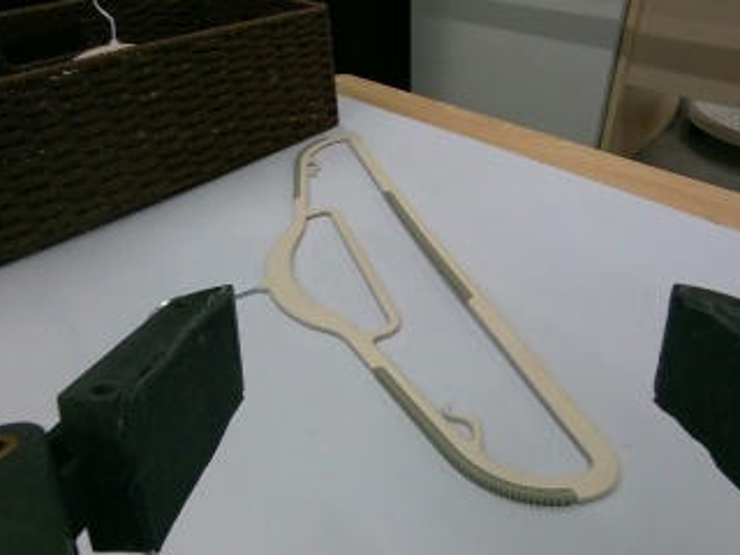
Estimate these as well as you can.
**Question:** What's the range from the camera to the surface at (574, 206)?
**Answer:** 39.5 centimeters

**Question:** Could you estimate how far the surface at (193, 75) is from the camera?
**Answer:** 42.5 centimeters

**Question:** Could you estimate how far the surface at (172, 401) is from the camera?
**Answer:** 7.5 centimeters

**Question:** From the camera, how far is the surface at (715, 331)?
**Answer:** 7.9 centimeters

